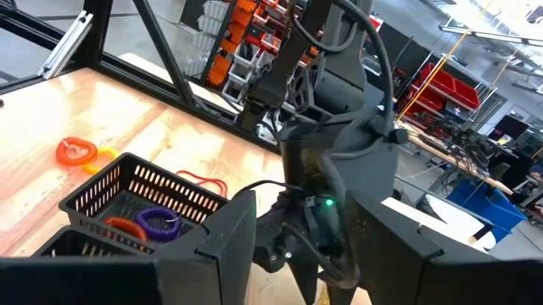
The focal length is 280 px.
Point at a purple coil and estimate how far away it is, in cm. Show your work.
Position in the image: (157, 234)
Edges: (146, 233), (173, 211)
Size in the image = √((173 − 146)² + (233 − 211)²) = 35 px
Actual size ≈ 4.3 cm
Distance from the camera = focal length × actual size ÷ size in the image = 280 × 4.3 ÷ 35 = 34.4 cm
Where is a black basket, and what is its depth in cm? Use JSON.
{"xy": [132, 186], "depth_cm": 35.9}
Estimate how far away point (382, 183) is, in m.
0.22
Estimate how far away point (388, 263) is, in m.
0.07
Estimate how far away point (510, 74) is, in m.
4.00
